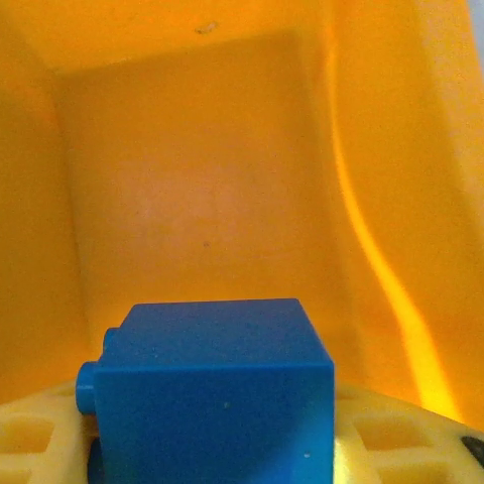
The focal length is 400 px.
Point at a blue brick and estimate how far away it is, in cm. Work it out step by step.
Position in the image: (211, 388)
Opposite edges: (77, 391), (334, 391)
Span in the image = 334 - 77 = 257 px
Physical span ≈ 4.2 cm
Depth = focal length * physical span / span in the image = 400 * 4.2 / 257 = 6.5 cm
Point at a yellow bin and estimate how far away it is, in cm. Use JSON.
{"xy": [206, 182], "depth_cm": 15.0}
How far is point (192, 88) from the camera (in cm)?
15.4
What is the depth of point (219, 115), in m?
0.15
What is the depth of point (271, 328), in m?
0.08
